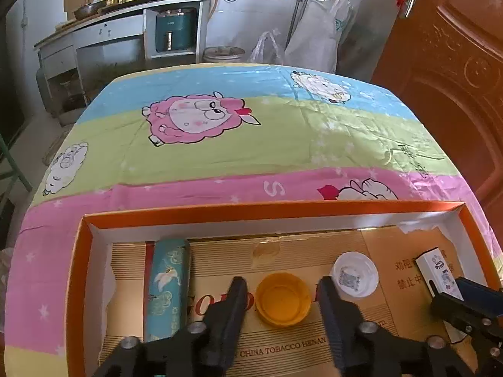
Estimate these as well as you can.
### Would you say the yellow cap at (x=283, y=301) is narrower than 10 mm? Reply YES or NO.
NO

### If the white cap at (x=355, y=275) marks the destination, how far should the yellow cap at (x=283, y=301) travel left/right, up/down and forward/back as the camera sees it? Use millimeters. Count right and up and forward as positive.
44, 11, 13

